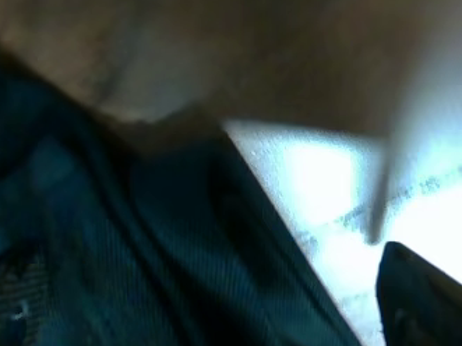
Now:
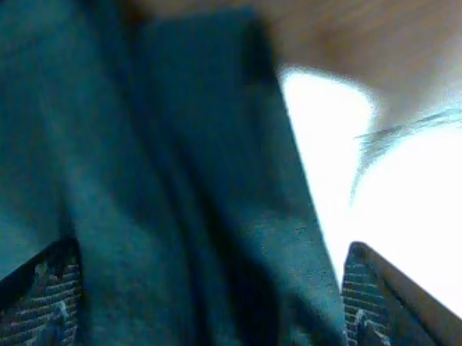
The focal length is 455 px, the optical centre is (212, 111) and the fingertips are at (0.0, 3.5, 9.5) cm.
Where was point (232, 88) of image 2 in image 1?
[205, 204]
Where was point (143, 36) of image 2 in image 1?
[131, 175]
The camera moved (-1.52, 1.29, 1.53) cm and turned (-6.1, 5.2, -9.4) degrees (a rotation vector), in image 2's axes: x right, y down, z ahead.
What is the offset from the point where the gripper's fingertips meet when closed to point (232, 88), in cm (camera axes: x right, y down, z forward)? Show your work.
Match in image 1: (205, 204)
Lens distortion: small
Corrected for the turn = (205, 204) rotated by (6.1, -5.2, 9.4) degrees = (153, 149)
Shift in x = 153 - 232 = -79 px
Pixels from centre = 153 - 212 = -59 px
Depth = (focal length * move right - pixels from centre * move ahead) / shift = (455 * (-1.52) - (-59) * 1.53) / (-79) = (-691.6 - (-90.27)) / (-79) = -601.33 / (-79) = 7.6 cm
Right of the camera = (x - centre x) * depth / focal length = (232 - 212) * 7.6 / 455 = 0.3 cm
Down from the camera = (y - centre y) * depth / focal length = (88 - 111) * 7.6 / 455 = -0.4 cm
From the fingertips = (right, down, depth) - fingertips = (0.3, -0.4, 7.6) - (0.0, 3.5, 9.5) = (0.3, -3.9, -1.9) cm
Between the fingers? no
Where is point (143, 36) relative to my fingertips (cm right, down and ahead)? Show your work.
Match in image 1: (131, 175)
Lens distortion: small
Corrected for the turn = (131, 175) rotated by (6.1, -5.2, 9.4) degrees = (83, 110)
Shift in y = 110 - 36 = 74 px
Pixels from centre = 110 - 111 = -1 px
Depth = (focal length * move down - pixels from centre * move ahead) / shift = (455 * 1.29 - (-1) * 1.53) / 74 = (586.95 - (-1.53)) / 74 = 588.48 / 74 = 8.0 cm
Right of the camera = (x - centre x) * depth / focal length = (143 - 212) * 8.0 / 455 = -1.2 cm
Down from the camera = (y - centre y) * depth / focal length = (36 - 111) * 8.0 / 455 = -1.3 cm
From the fingertips = (right, down, depth) - fingertips = (-1.2, -1.3, 8.0) - (0.0, 3.5, 9.5) = (-1.2, -4.8, -1.5) cm
Between the fingers? no
